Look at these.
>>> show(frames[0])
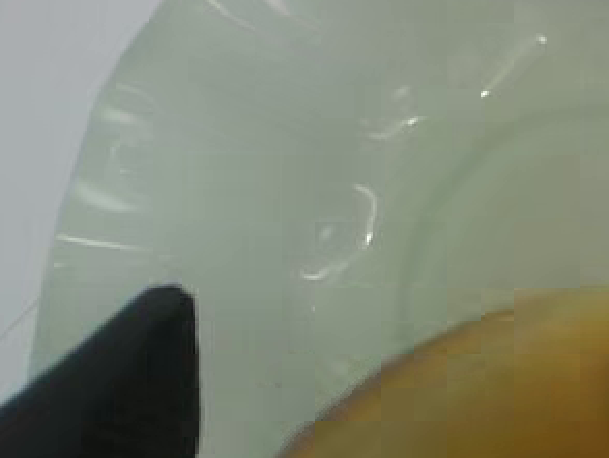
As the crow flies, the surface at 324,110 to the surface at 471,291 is 5.8 cm.
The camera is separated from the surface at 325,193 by 26.1 cm.
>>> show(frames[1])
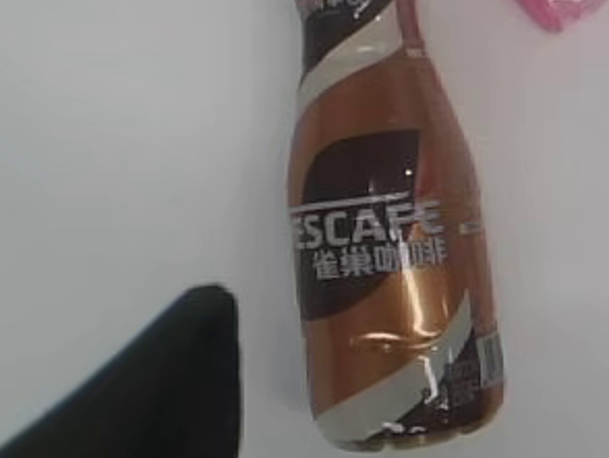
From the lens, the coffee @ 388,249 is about 28.2 cm away.
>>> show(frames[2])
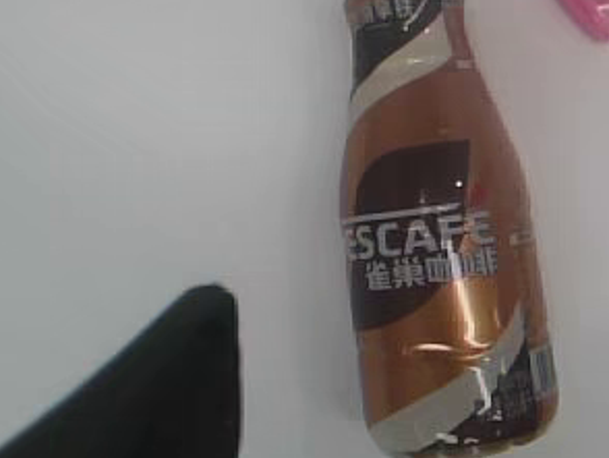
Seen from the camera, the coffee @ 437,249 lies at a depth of 28.2 cm.
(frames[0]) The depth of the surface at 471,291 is 24.5 cm.
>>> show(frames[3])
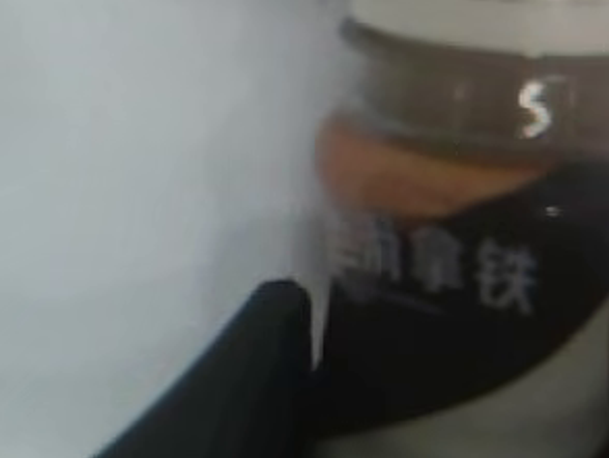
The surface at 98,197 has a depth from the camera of 13.0 cm.
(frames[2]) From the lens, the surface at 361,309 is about 29.9 cm away.
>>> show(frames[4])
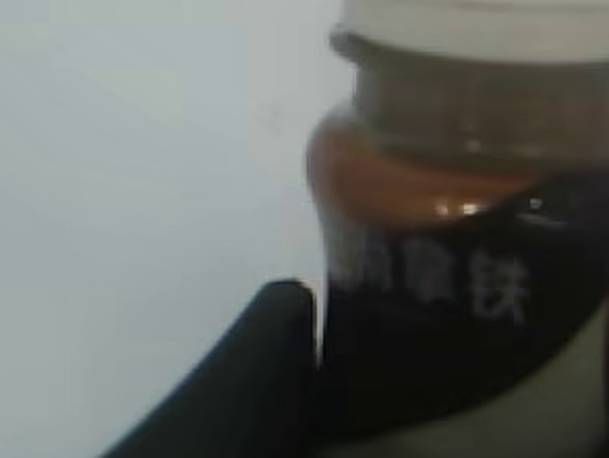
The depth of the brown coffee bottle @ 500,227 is 9.1 cm.
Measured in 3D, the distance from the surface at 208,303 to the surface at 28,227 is 4.1 cm.
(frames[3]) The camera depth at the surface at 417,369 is 8.5 cm.
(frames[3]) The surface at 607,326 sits 8.8 cm from the camera.
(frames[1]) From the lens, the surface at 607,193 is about 34.1 cm away.
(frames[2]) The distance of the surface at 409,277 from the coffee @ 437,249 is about 1.1 cm.
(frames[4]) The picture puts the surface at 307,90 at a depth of 21.9 cm.
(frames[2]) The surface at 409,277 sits 28.5 cm from the camera.
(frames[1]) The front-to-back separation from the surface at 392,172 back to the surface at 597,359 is 6.0 cm.
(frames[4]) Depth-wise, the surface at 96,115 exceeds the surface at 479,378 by 13.1 cm.
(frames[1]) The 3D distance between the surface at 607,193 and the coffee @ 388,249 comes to 10.1 cm.
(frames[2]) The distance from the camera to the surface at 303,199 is 34.0 cm.
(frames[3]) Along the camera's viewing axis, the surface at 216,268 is 13.4 cm out.
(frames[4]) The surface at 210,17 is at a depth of 22.1 cm.
